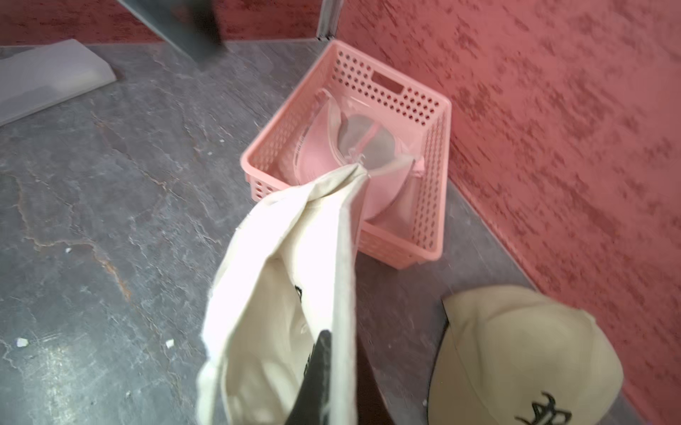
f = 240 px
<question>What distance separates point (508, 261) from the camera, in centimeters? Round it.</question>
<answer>Roughly 42 cm.</answer>
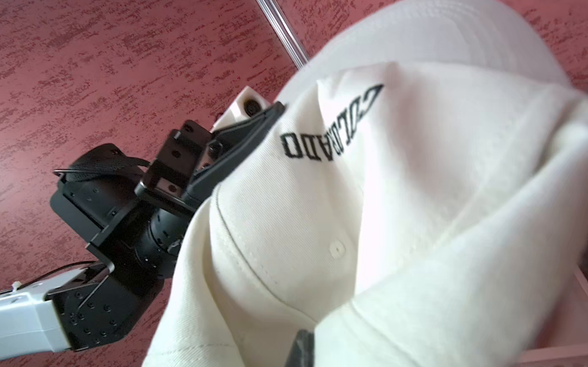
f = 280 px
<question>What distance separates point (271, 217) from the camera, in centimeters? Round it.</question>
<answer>Roughly 15 cm.</answer>
